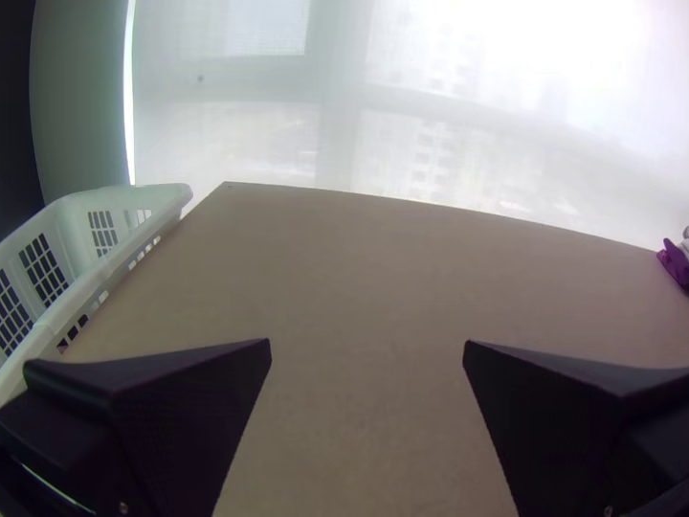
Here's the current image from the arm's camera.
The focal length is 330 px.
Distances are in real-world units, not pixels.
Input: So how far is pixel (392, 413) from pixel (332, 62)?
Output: 0.624 metres
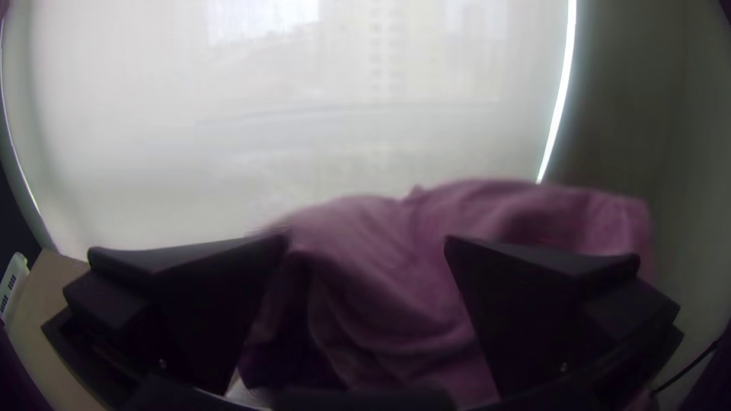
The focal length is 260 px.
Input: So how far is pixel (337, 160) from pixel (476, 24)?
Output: 0.337 metres
